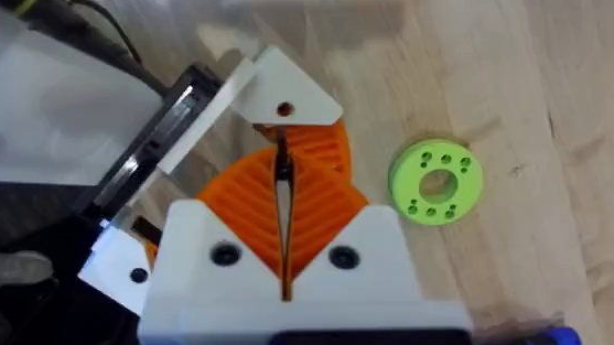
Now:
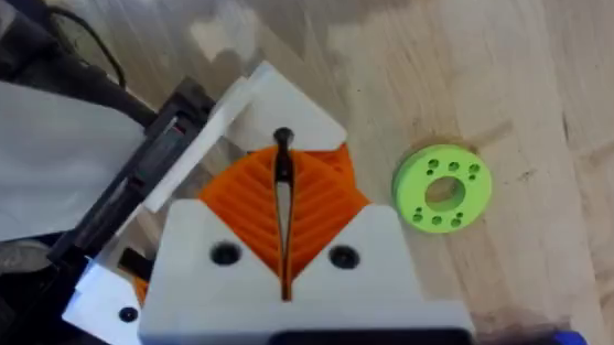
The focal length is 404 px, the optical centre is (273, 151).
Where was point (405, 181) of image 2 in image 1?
[400, 173]
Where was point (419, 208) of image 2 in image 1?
[414, 200]
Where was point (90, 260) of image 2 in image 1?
[107, 223]
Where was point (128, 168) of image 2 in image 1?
[146, 132]
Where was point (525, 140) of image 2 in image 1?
[513, 136]
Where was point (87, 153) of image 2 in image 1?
[112, 109]
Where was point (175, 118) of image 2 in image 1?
[190, 88]
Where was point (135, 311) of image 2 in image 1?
[145, 273]
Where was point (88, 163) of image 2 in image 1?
[112, 119]
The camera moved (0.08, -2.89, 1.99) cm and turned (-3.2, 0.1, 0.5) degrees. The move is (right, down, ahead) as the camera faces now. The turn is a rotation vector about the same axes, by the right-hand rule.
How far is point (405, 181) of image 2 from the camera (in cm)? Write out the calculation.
Same point in image 1: (400, 173)
Lens distortion: small
With the camera's turn undone = (400, 173) rotated by (3.2, -0.1, -0.5) degrees = (399, 149)
Parallax in y = 149 - 181 = -32 px
Pixels from centre = 149 - 151 = -2 px
Depth = (focal length * move down - pixels from centre * move ahead) / parallax = (404 * (-2.89) - (-2) * 1.99) / (-32) = (-1167.56 - (-3.98)) / (-32) = -1163.58 / (-32) = 36.4 cm
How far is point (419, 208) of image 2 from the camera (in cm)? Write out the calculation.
Same point in image 1: (414, 200)
Lens distortion: small
With the camera's turn undone = (414, 200) rotated by (3.2, -0.1, -0.5) degrees = (413, 176)
Parallax in y = 176 - 208 = -32 px
Pixels from centre = 176 - 151 = 25 px
Depth = (focal length * move down - pixels from centre * move ahead) / parallax = (404 * (-2.89) - 25 * 1.99) / (-32) = (-1167.56 - 49.75) / (-32) = -1217.31 / (-32) = 38.0 cm
